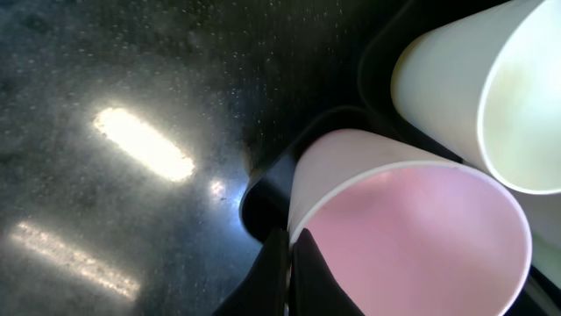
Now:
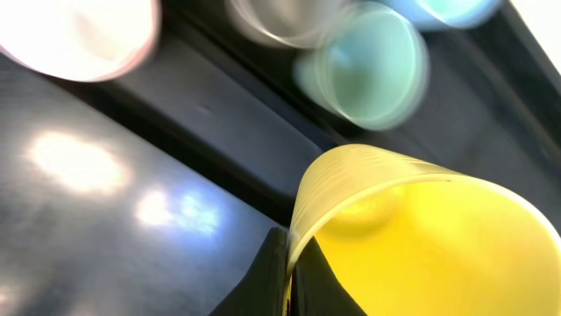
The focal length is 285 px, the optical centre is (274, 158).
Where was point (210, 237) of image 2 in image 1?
out of view
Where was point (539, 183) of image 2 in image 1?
out of view
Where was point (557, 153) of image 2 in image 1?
out of view
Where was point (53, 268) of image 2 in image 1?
out of view
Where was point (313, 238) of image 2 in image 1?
on the gripper
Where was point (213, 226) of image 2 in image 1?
out of view
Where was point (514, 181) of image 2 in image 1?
out of view
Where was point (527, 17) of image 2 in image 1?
out of view
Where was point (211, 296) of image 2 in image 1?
out of view
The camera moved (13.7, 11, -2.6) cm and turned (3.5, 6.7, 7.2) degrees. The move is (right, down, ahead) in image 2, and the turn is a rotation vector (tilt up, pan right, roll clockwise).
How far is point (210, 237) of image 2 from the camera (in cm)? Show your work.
In image 1: out of view, so can't triangulate
Estimated depth ≈ 26.7 cm
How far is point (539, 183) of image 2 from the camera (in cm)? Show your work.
In image 1: out of view, so can't triangulate
Estimated depth ≈ 39.3 cm
